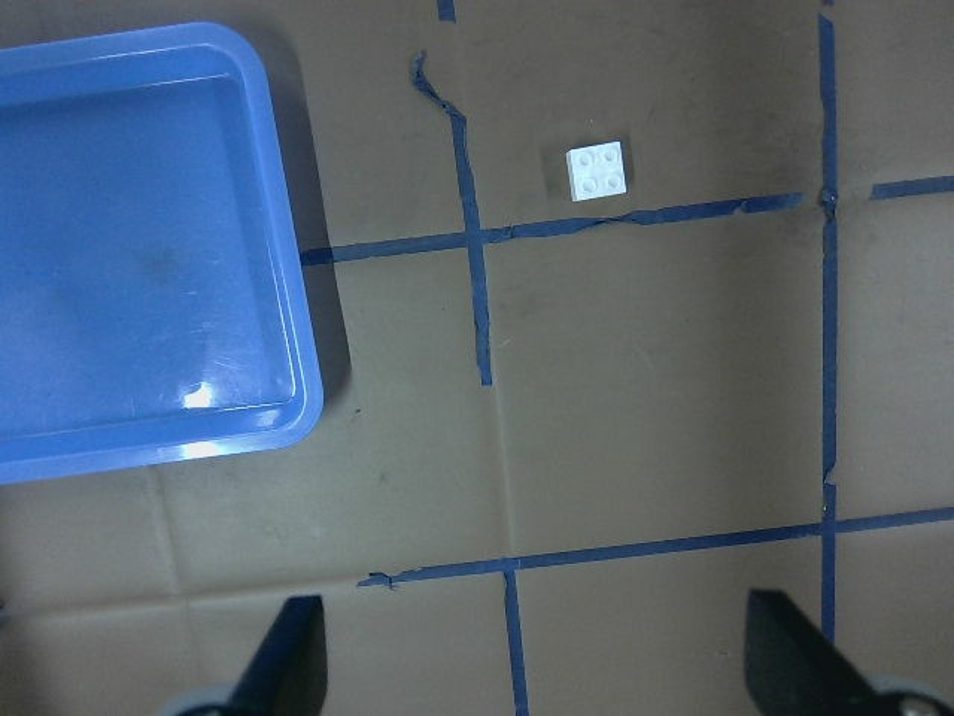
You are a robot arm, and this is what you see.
Prompt: camera to the torn tape strip seen at (905, 187) distance pls
[A] 0.460 m
[B] 0.901 m
Response: A

Prompt: My fingers vs the torn tape strip seen at (905, 187): how far apart, left to right?
[A] right by 0.271 m
[B] left by 0.271 m
Response: A

Prompt: I'm the arm. In my wrist camera, how far is the torn tape strip seen at (905, 187) above or below where I'm pointing?
[A] up by 0.137 m
[B] down by 0.137 m
Response: A

